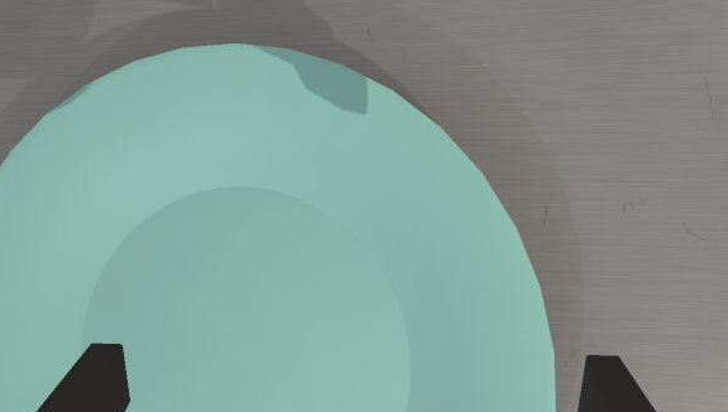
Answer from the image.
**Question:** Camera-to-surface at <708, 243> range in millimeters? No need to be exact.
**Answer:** 242 millimetres

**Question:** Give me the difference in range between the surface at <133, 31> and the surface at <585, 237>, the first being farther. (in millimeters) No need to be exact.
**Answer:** 45 millimetres

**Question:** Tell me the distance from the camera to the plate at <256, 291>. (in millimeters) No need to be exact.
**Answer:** 276 millimetres

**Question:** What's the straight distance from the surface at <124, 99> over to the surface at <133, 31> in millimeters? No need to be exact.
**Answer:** 39 millimetres

